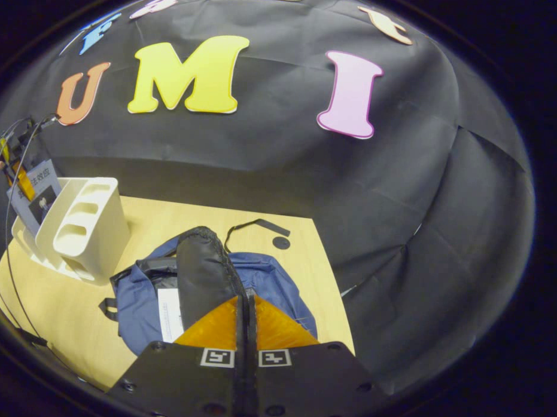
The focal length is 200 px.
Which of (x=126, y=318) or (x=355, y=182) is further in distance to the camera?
(x=355, y=182)

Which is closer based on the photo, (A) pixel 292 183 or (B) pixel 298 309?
(B) pixel 298 309

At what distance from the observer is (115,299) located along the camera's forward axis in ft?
0.893

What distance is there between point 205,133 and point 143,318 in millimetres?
551

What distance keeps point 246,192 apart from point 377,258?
1.928ft

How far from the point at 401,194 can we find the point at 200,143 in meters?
0.656

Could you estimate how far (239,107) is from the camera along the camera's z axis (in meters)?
0.462

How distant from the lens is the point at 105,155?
1.597 ft

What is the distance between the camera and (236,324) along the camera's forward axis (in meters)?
0.091

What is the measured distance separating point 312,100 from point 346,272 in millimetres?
734

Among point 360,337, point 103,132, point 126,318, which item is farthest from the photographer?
point 360,337

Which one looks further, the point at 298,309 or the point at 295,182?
the point at 295,182

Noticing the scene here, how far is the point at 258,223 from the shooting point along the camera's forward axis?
64.6 centimetres

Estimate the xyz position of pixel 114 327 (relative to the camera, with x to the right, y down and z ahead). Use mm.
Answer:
(-335, 280, 227)

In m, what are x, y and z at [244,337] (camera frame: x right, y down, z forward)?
(-0.015, 0.075, 0.080)

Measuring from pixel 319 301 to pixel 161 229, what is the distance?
1.675 ft

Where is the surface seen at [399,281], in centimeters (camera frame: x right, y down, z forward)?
(49.8, 29.7, 62.3)

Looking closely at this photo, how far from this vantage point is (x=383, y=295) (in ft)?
2.207

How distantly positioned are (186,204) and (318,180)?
462 millimetres

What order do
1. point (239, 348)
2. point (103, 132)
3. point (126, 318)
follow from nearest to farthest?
point (239, 348) < point (126, 318) < point (103, 132)

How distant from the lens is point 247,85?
0.423 metres

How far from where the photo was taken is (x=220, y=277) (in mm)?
156

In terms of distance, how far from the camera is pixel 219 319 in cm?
9.4
